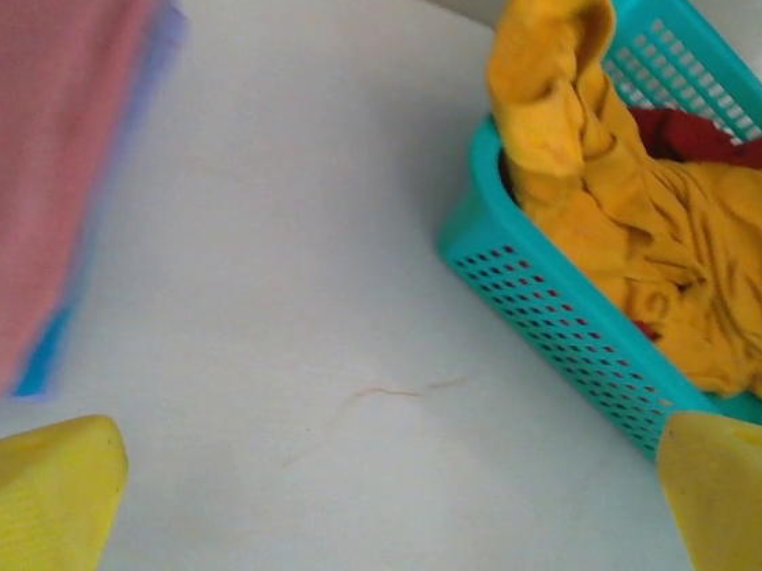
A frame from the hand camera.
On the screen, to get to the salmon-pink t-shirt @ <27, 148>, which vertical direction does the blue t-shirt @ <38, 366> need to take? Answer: up
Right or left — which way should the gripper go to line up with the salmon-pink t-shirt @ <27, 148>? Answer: left
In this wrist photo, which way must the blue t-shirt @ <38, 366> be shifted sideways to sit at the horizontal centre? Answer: right
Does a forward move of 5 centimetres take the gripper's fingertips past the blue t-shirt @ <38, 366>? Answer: no
